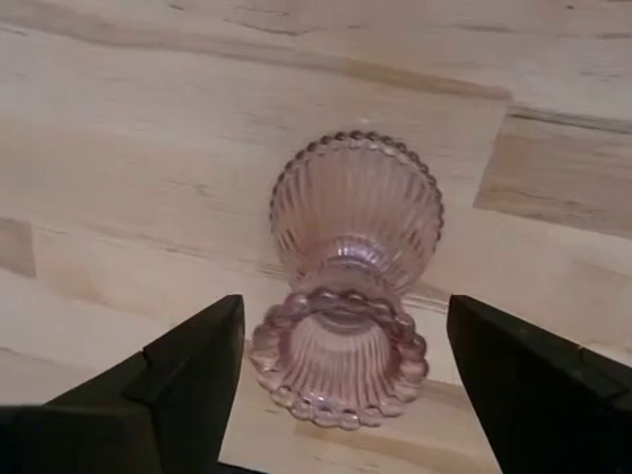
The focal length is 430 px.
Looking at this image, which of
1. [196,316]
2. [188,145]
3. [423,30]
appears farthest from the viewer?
[188,145]

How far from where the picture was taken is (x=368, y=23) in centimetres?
14.6

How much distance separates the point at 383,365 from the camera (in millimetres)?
96

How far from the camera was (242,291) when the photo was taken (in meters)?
0.20

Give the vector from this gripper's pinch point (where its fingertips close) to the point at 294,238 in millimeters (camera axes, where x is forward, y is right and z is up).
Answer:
(47, -18, 18)

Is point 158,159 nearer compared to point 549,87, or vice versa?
point 549,87

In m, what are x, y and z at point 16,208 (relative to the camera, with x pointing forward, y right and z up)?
(0.193, -0.137, 0.013)

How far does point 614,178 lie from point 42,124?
22.5 centimetres

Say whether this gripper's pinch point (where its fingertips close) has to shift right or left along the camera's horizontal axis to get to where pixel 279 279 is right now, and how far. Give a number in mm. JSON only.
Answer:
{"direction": "left", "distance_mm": 26}

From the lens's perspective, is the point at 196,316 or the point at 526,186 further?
the point at 526,186

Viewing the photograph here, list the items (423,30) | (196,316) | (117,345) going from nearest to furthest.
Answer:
(196,316)
(423,30)
(117,345)

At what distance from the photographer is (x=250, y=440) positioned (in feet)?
0.78

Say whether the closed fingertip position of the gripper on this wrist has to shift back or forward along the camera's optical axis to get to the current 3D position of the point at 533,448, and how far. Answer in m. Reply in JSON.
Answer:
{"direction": "back", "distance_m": 0.036}

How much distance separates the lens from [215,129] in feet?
0.55

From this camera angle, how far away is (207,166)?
0.17 metres

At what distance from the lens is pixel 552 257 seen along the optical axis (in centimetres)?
17.2

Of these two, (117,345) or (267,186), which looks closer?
(267,186)

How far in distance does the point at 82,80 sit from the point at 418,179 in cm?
13.5

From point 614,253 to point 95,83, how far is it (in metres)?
0.21

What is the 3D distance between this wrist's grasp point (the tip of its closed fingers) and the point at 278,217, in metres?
0.07

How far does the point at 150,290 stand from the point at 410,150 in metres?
0.13

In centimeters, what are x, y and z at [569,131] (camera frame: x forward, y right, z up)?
(15.2, 9.0, 3.8)

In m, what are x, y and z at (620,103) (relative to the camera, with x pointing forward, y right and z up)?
(0.147, 0.105, 0.046)

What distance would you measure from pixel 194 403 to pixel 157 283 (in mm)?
140

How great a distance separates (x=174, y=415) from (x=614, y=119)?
166 millimetres

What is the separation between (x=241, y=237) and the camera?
0.18 metres

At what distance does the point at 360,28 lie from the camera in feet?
0.48
